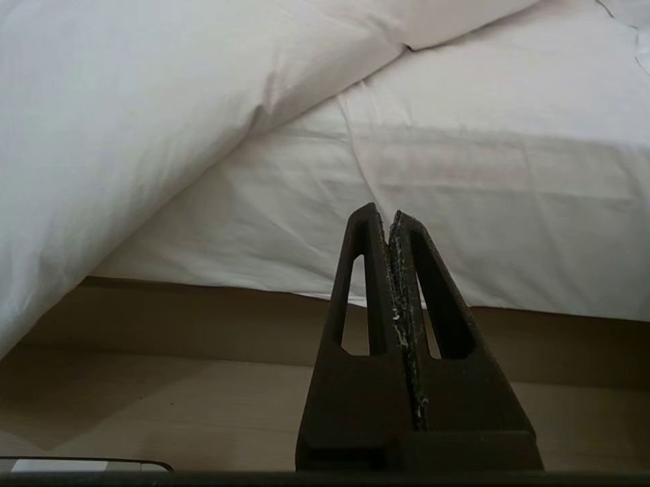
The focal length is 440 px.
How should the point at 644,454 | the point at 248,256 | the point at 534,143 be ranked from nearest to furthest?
the point at 534,143
the point at 248,256
the point at 644,454

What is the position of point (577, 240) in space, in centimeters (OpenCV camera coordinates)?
(26.4, -0.3, 43.6)

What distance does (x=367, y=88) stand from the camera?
0.445m

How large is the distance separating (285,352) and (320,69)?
1.772 ft

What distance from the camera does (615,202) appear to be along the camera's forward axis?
0.405 m

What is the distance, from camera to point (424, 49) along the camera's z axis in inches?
19.28

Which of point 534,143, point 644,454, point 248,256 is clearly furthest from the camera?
point 644,454

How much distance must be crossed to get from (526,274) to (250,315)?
0.454 meters

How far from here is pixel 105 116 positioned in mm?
406

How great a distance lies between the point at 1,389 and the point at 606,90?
1078 mm

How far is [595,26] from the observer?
1.749 feet

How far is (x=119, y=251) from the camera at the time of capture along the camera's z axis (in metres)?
0.539

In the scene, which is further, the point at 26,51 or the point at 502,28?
the point at 502,28

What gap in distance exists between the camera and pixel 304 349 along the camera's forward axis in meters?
0.793

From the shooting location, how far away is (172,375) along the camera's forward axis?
845 mm

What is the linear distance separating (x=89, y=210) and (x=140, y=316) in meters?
0.419

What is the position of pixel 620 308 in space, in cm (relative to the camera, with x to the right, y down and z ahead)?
(34.9, 7.7, 48.6)

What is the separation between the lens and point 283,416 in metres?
0.761

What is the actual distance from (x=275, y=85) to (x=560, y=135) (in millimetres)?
270

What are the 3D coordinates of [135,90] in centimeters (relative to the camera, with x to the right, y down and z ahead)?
(-17.0, -13.8, 40.4)

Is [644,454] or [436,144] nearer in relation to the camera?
[436,144]

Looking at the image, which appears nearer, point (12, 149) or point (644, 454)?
point (12, 149)

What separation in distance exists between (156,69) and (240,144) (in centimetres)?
9.8
